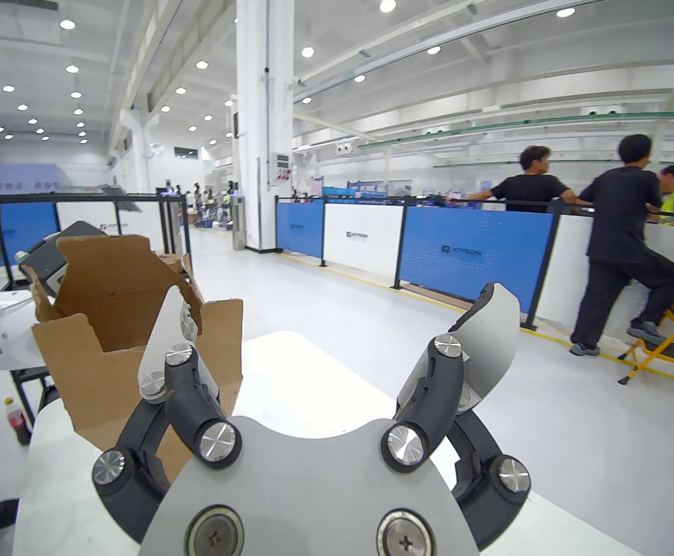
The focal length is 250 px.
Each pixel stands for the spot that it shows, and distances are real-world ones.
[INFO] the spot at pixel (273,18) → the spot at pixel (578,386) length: 5.129m
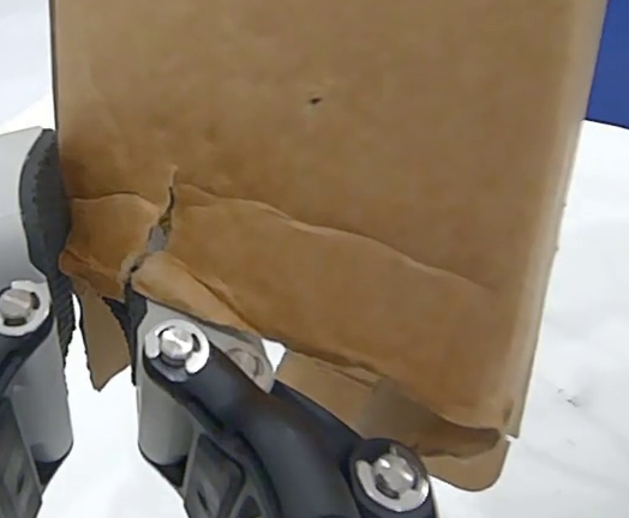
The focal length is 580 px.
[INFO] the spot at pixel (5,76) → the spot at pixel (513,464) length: 2.268m
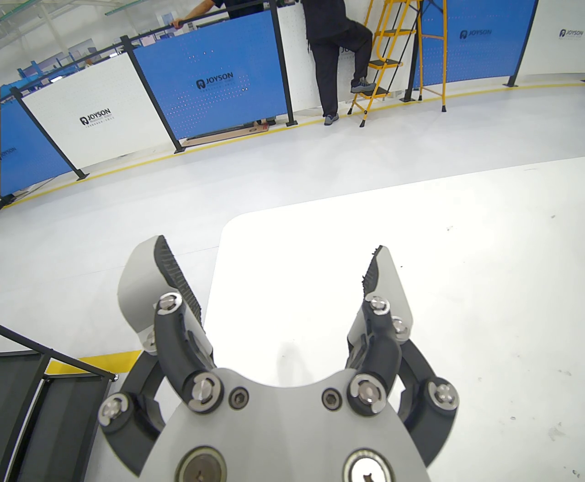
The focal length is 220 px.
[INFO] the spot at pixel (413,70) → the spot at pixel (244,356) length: 3.257m
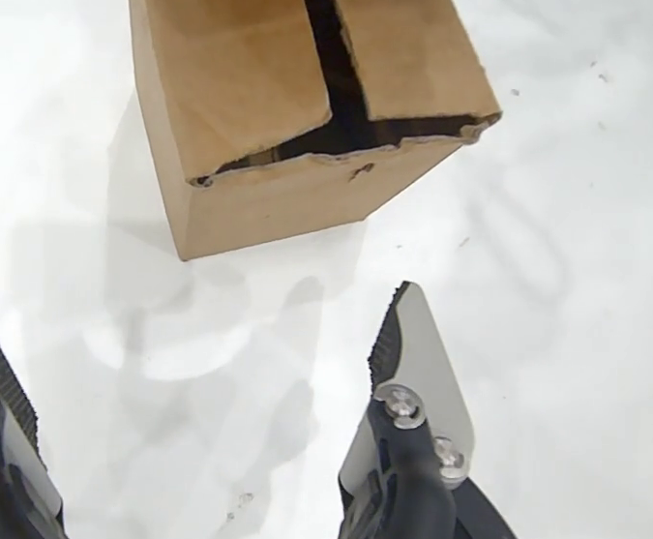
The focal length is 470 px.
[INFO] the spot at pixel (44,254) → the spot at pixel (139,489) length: 0.096m
